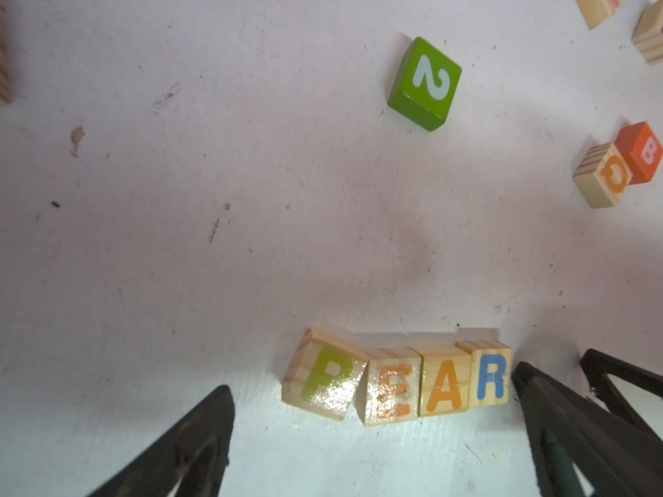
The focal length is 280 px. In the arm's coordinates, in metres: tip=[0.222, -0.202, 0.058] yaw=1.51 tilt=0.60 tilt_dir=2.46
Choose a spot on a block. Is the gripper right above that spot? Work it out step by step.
Block: pixel (329, 365)
Spot straight below the gripper: (339, 362)
Gap right in the image ~ -0.004 m
Gap up in the image ~ 0.000 m
Image right, in the arm's axes = (cos(yaw), sin(yaw)) = (cos(1.51), sin(1.51)) = (0.061, 0.998)
Image up, in the arm's axes = (-sin(yaw), cos(yaw)) = (-0.998, 0.061)
Move = gap right * image right + gap up * image up = -0.004 * (0.061, 0.998) + 0.000 * (-0.998, 0.061) = (0.000, -0.004) m
New position = tip + move = (0.222, -0.202) + (0.000, -0.004) = (0.222, -0.206) m
Distance to move = sqrt(0.000**2 + (-0.004)**2) = 0.004 m
Lined up (within 0.02 m)? 0.004 < 0.02, so yes
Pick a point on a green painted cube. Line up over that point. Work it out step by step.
Green painted cube: pixel (422, 94)
Spot straight below the gripper: (339, 362)
Gap right in the image ~ 0.043 m
Gap up in the image ~ 0.120 m
Image right, in the arm's axes = (cos(yaw), sin(yaw)) = (cos(1.51), sin(1.51)) = (0.061, 0.998)
Image up, in the arm's axes = (-sin(yaw), cos(yaw)) = (-0.998, 0.061)
Move = gap right * image right + gap up * image up = 0.043 * (0.061, 0.998) + 0.120 * (-0.998, 0.061) = (-0.117, 0.050) m
New position = tip + move = (0.222, -0.202) + (-0.117, 0.050) = (0.105, -0.152) m
Distance to move = sqrt((-0.117)**2 + 0.050**2) = 0.127 m
Lined up before the move (within 0.02 m)? 0.127 >= 0.02, so no
